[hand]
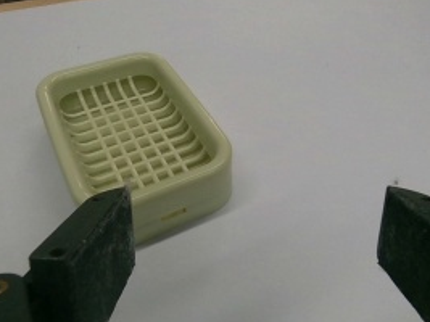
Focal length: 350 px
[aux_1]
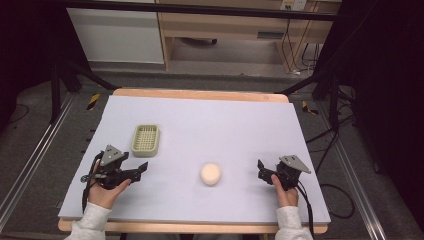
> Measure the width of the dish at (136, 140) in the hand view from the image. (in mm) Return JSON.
{"value_mm": 84}
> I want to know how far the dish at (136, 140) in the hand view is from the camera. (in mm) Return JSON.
{"value_mm": 208}
